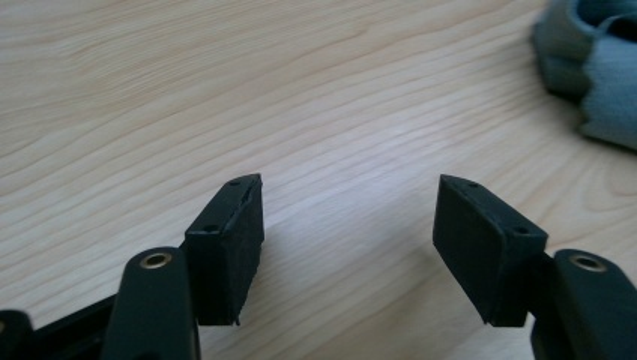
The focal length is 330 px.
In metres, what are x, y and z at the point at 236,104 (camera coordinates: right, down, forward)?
(-0.035, -0.033, 0.141)

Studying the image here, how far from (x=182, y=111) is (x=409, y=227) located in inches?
4.07

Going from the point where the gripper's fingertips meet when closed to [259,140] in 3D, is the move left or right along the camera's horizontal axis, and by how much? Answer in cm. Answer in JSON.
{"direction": "left", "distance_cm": 3.4}

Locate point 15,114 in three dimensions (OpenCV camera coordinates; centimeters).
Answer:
(-12.4, -2.7, 13.3)

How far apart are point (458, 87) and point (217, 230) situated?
0.133 m

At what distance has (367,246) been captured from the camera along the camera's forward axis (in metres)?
0.110

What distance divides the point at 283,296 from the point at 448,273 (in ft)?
0.176

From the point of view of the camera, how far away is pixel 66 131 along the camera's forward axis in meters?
0.130

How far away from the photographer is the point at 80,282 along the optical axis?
100 millimetres

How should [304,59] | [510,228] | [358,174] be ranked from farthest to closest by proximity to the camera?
[304,59]
[358,174]
[510,228]

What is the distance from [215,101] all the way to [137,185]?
0.048 meters

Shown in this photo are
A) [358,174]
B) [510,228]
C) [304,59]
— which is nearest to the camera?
[510,228]

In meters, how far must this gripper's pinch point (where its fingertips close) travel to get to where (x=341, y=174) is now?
0.015

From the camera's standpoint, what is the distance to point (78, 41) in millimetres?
159

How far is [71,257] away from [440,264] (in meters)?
0.120

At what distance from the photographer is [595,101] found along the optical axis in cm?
12.5

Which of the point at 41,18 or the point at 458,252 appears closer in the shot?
the point at 458,252

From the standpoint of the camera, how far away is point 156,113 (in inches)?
5.40

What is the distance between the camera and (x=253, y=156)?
127mm

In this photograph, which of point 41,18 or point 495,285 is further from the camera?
point 41,18

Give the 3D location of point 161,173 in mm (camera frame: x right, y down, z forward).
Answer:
(-58, -2, 122)

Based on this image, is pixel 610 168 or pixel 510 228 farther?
pixel 610 168

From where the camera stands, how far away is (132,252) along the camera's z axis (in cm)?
10.5

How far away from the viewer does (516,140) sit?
0.446ft

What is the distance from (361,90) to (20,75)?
15.4 cm

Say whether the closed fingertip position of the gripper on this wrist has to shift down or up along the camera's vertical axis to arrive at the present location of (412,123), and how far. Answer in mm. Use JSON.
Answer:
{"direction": "up", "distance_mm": 31}

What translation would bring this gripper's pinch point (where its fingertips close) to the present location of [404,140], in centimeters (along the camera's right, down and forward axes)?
(2.6, -2.3, 2.2)
